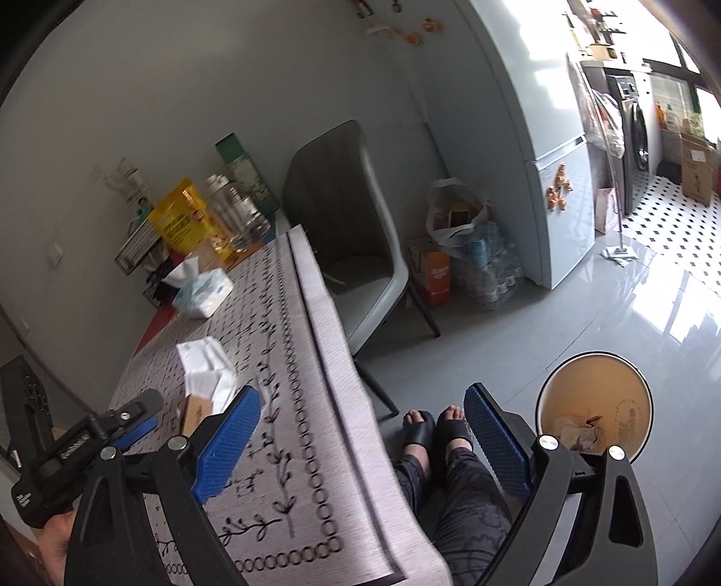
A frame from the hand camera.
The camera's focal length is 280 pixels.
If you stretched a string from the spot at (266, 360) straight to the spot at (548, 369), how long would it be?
0.915 m.

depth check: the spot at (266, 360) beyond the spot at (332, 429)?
Yes.

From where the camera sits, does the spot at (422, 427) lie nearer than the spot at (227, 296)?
No.

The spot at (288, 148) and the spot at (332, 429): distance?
1.055 m.

